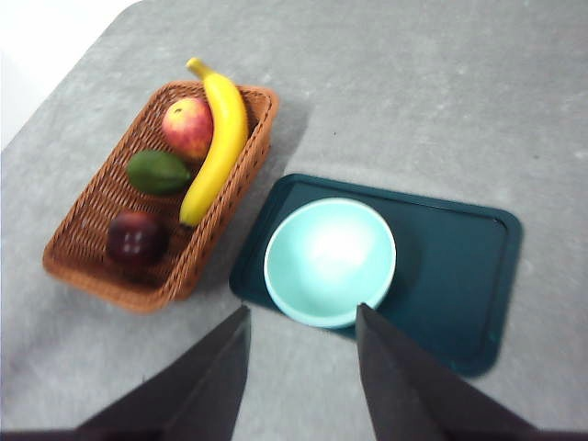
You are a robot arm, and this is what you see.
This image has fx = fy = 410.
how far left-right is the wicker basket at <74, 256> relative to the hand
Left by 262 mm.
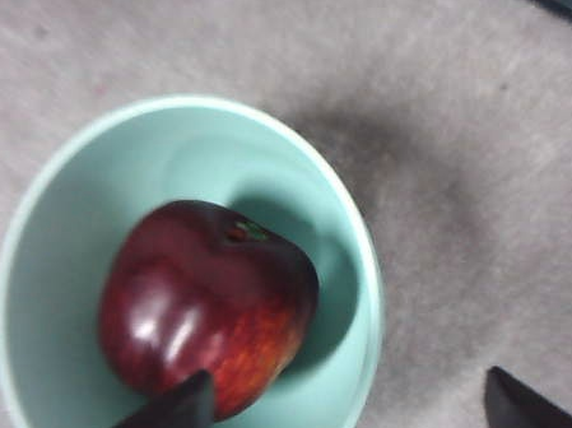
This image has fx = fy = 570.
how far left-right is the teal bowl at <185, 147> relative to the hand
Left by 51 mm.
